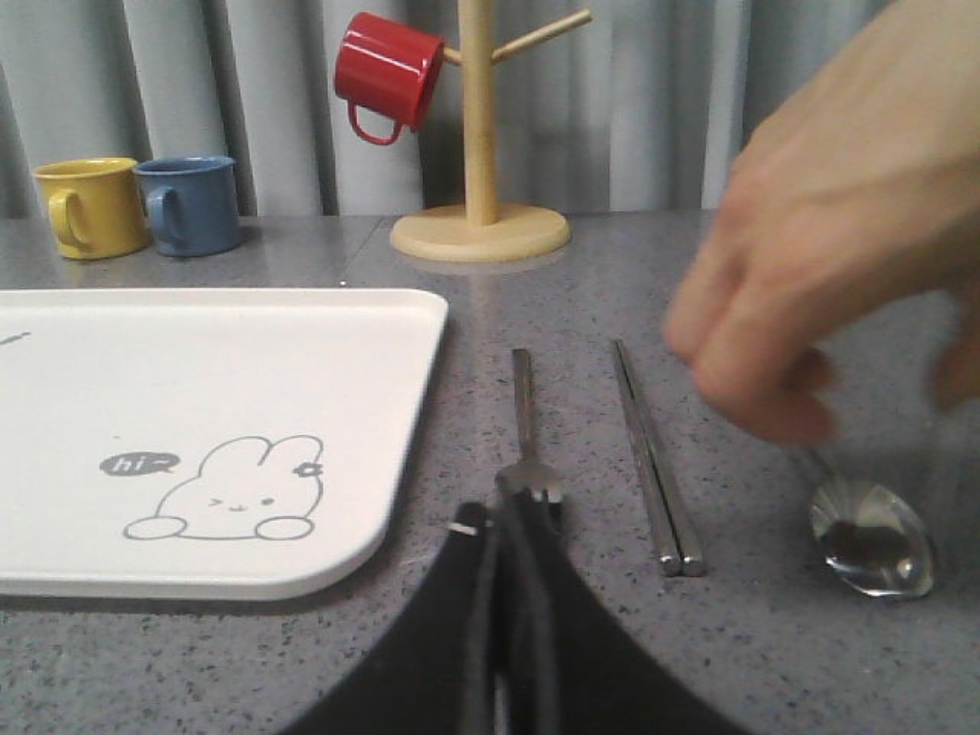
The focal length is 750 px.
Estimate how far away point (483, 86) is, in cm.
57.7
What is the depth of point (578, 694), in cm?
6.6
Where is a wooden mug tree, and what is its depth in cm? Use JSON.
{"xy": [481, 230], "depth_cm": 60.6}
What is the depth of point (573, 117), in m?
0.679
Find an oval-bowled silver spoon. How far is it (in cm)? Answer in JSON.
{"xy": [873, 539], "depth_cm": 25.5}
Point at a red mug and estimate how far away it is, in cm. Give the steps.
Pixel: (389, 62)
Edges: (335, 66), (431, 98)
Span in the image = √((431 − 335)² + (98 − 66)²) = 101 px
Real span ≈ 7.5 cm
Distance from the camera = focal length × real span / span in the image = 750 × 7.5 / 101 = 55.7 cm
